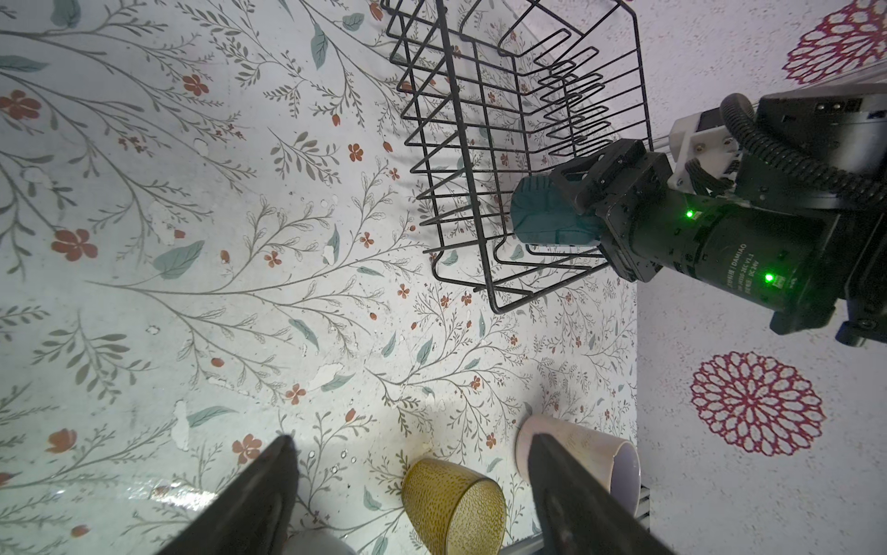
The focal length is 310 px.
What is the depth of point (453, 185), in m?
0.377
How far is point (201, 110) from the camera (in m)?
0.227
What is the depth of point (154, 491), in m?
0.198
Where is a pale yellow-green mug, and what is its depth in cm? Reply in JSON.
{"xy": [454, 502], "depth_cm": 24.5}
